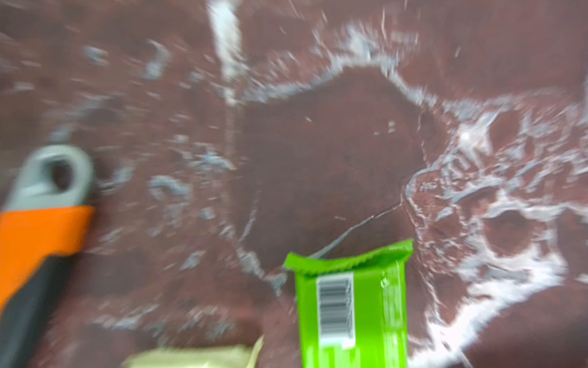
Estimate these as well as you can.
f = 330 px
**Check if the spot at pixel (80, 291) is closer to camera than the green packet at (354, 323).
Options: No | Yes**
No

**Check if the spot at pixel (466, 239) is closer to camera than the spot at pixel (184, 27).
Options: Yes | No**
Yes

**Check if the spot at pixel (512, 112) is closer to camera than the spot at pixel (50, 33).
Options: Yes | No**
Yes

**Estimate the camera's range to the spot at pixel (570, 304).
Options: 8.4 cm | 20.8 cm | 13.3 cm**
13.3 cm

